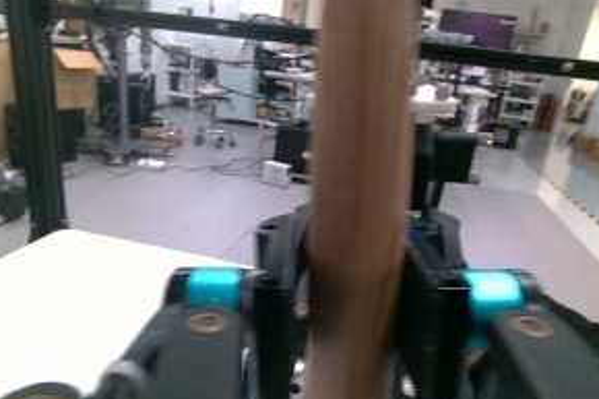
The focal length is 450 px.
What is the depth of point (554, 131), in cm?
596.6
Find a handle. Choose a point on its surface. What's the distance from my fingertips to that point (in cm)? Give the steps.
Where the fingertips would meet: at (339, 256), depth ≈ 11.2 cm
Handle: at (360, 191), depth ≈ 8.1 cm
Ahead = object depth − fingertip depth = 8.1 − 11.2 = -3.1 cm
Right of the fingertips ≈ 0.1 cm
Down from the fingertips ≈ -1.4 cm
Straight-line distance = √(ahead² + right² + down²) = √((-3.1)² + 0.1² + (-1.4)²) = 3.4 cm
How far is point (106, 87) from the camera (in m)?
3.433
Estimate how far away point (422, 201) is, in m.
0.175
